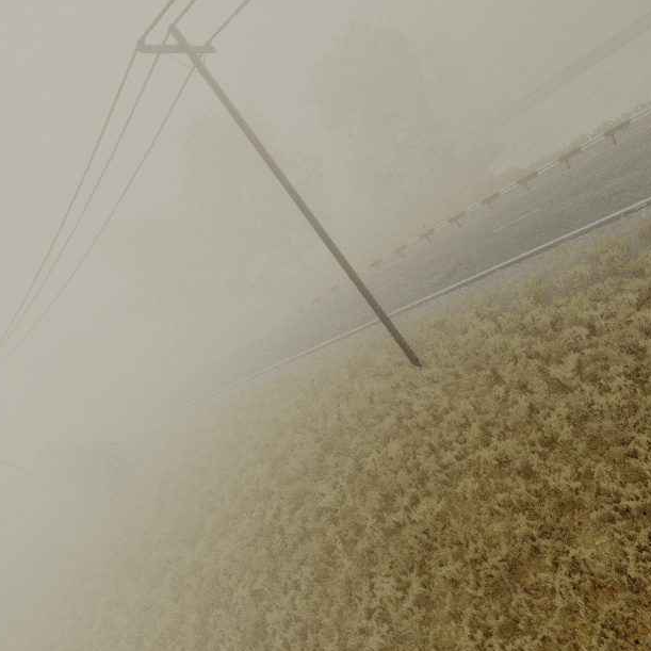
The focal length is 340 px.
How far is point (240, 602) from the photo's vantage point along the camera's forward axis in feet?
29.2

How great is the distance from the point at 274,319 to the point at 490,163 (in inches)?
966

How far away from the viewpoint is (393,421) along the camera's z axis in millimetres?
10796

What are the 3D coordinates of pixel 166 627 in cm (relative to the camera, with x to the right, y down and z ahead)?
(-462, 879, 1014)

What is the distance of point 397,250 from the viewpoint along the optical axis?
75.6ft

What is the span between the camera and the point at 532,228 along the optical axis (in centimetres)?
1481

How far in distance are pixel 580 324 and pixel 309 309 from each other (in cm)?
2046

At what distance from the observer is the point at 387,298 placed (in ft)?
62.1

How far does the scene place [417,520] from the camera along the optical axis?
767cm

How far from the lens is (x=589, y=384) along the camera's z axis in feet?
26.3

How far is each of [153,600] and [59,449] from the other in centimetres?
3236

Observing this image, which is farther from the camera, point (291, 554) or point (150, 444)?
point (150, 444)

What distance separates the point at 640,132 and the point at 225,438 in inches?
988

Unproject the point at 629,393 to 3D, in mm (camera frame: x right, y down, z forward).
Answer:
(6317, 1412, 6989)

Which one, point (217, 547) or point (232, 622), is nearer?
point (232, 622)

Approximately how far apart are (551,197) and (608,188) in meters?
2.67

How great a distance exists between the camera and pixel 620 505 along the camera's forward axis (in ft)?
18.7

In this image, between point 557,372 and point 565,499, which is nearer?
point 565,499

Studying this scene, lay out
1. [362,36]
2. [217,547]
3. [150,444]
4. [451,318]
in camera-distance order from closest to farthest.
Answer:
[217,547] < [451,318] < [150,444] < [362,36]

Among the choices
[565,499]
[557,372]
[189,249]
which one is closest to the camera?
[565,499]
